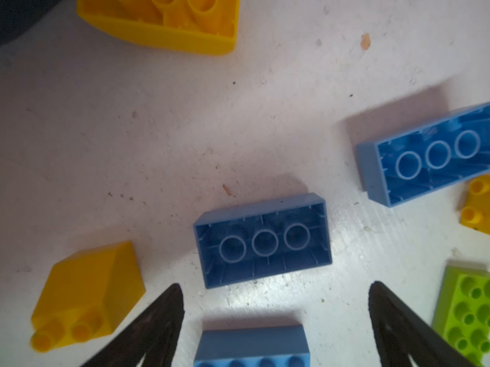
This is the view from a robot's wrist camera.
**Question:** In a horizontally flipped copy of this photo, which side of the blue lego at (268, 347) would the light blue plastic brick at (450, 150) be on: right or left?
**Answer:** Left.

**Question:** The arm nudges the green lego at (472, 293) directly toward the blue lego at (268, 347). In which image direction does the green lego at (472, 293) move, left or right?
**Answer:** Left.

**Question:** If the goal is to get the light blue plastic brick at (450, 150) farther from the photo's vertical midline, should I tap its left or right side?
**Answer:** Left.

